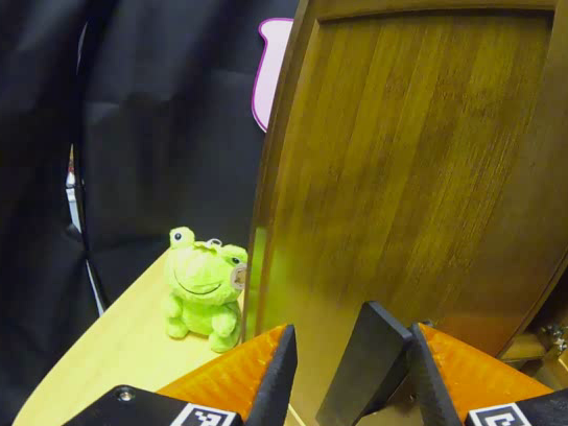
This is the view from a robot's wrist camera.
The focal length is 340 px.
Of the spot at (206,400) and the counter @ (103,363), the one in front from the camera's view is the spot at (206,400).
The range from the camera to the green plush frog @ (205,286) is fifty-one centimetres.
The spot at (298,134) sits thirty centimetres from the camera.
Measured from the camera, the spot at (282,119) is thirty-two centimetres away.
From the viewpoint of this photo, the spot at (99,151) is fifty-seven centimetres away.
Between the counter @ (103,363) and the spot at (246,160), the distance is fifty-three centimetres.
